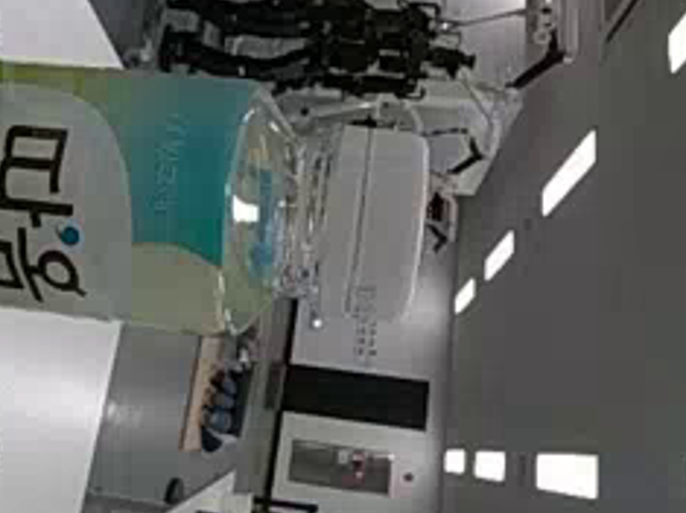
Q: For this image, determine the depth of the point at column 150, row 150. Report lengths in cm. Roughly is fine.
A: Somewhere near 12 cm.
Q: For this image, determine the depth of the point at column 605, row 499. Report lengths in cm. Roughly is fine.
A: Somewhere near 429 cm.
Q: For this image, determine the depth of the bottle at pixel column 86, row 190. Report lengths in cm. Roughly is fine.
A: Somewhere near 12 cm.
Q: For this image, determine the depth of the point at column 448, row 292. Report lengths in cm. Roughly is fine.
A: Somewhere near 893 cm.
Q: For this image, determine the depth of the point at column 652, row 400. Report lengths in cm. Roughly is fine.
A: Somewhere near 386 cm.
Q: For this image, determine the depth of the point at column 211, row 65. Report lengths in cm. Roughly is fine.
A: Somewhere near 308 cm.
